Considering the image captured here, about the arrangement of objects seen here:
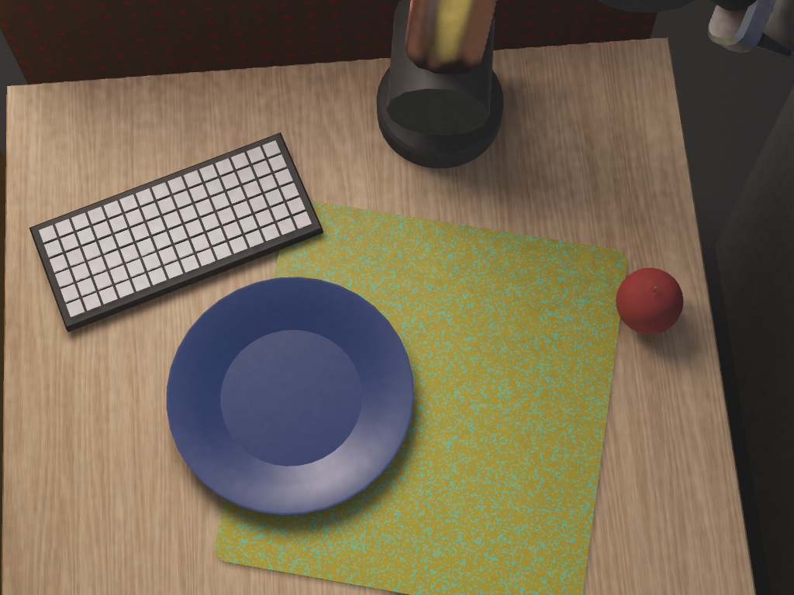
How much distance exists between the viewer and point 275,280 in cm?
167.0

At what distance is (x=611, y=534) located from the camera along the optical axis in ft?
5.232

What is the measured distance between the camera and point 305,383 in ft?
5.403

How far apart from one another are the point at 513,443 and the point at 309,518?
230 millimetres

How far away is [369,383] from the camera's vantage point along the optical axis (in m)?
1.644

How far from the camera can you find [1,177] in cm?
195.5

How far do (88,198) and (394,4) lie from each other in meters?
0.433

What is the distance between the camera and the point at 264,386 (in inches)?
64.81

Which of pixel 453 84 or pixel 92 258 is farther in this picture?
pixel 92 258

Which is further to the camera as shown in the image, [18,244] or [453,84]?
[18,244]

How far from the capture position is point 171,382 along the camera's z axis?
5.354ft

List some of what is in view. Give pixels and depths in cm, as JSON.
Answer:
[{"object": "plate", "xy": [290, 396], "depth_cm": 164.2}]

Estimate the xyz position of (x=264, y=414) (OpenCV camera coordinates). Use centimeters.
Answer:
(-14.1, 12.6, 163.6)

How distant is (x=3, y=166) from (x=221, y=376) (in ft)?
1.694

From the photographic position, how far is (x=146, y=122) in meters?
1.764

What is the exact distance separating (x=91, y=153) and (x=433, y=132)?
0.398m

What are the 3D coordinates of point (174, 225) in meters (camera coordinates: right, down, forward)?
(-0.248, -0.080, 1.698)

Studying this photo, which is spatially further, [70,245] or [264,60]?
[264,60]
